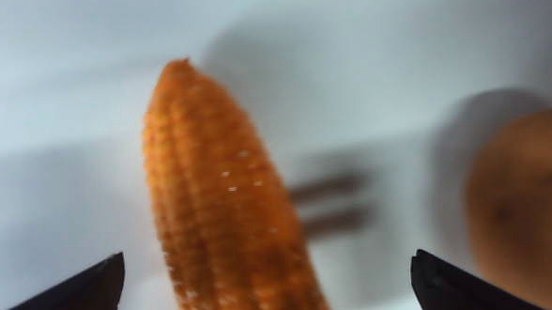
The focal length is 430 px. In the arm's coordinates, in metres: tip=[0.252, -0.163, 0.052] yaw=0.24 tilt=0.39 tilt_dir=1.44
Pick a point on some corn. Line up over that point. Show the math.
Corn: at (245, 265)
Going straight down, the gripper lands at: (269, 266)
Gap right in the image ~ -0.010 m
Gap up in the image ~ 0.006 m
Image right, in the arm's axes = (cos(yaw), sin(yaw)) = (cos(0.24), sin(0.24)) = (0.971, 0.238)
Image up, in the arm's axes = (-sin(yaw), cos(yaw)) = (-0.238, 0.971)
Move = gap right * image right + gap up * image up = -0.010 * (0.971, 0.238) + 0.006 * (-0.238, 0.971) = (-0.011, 0.003) m
Goal = tip + move = (0.252, -0.163) + (-0.011, 0.003) = (0.241, -0.160) m
Distance to move = sqrt((-0.011)**2 + 0.003**2) = 0.011 m
Lined up already (within 0.02 m)? 0.011 < 0.02, so yes
